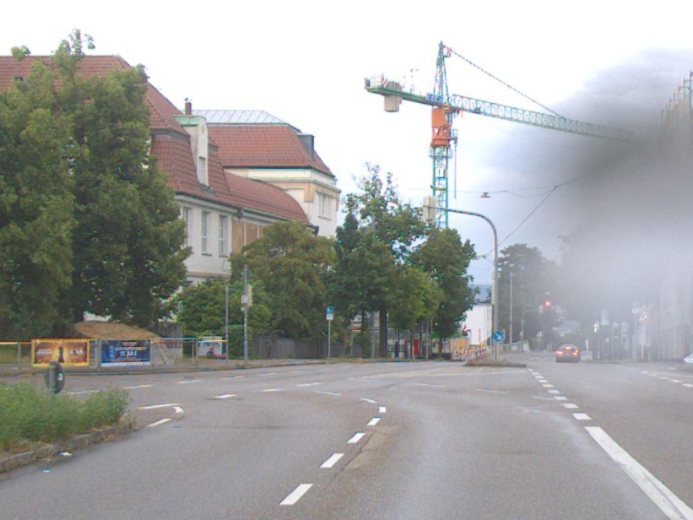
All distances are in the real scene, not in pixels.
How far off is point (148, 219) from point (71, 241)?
579cm

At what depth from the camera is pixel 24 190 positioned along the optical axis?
2046 inches

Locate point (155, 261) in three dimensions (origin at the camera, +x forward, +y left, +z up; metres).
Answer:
(60.87, 8.18, -0.08)

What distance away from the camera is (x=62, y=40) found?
59732mm

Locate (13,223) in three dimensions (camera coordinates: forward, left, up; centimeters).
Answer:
(5168, 1197, 124)

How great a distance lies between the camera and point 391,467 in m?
14.2

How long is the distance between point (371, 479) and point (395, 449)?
3483mm

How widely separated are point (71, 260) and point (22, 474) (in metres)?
41.4

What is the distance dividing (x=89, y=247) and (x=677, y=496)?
175 ft

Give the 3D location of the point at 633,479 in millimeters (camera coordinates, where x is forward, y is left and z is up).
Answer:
(13105, -2804, -2049)

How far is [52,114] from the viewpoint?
54.2 meters

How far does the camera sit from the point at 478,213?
54092 mm

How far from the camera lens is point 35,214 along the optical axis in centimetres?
5309

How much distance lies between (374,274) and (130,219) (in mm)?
22629

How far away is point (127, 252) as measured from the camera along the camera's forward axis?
5986 cm

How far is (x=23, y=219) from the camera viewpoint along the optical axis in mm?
54569

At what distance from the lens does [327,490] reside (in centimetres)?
1237
